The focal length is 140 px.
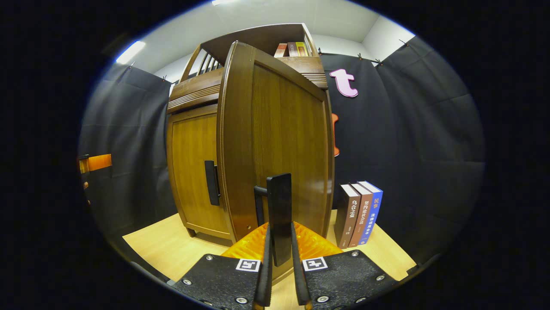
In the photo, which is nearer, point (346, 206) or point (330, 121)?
point (330, 121)

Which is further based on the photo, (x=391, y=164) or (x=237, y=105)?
(x=391, y=164)

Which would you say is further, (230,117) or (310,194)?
(310,194)

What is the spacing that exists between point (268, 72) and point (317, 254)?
263mm

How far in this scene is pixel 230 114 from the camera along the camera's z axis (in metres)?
0.135

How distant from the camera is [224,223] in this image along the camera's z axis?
41.3 cm

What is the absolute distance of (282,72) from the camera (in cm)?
20.3

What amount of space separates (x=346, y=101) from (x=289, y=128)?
87.3 cm

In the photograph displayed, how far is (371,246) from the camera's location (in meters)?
0.351

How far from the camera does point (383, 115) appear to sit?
75.3cm

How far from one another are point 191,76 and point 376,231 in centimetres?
194.9

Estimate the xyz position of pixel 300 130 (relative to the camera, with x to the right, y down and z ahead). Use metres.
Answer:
(0.046, -0.058, 0.247)

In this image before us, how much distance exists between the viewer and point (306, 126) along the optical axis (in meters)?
0.262

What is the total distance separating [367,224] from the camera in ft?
1.221

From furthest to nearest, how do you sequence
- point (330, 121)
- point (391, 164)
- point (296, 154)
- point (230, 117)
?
point (391, 164) → point (330, 121) → point (296, 154) → point (230, 117)

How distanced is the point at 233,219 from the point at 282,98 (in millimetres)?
211

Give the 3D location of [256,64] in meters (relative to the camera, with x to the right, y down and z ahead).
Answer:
(-0.030, -0.159, 0.161)

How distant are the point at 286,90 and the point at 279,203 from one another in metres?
0.206

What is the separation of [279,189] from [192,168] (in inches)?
15.61

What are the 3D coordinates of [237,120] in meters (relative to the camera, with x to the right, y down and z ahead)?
(-0.043, -0.047, 0.144)

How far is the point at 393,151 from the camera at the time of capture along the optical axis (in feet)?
2.436

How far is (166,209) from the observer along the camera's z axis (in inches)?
34.32

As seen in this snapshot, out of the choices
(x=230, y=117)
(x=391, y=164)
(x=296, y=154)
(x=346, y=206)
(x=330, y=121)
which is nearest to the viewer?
(x=230, y=117)
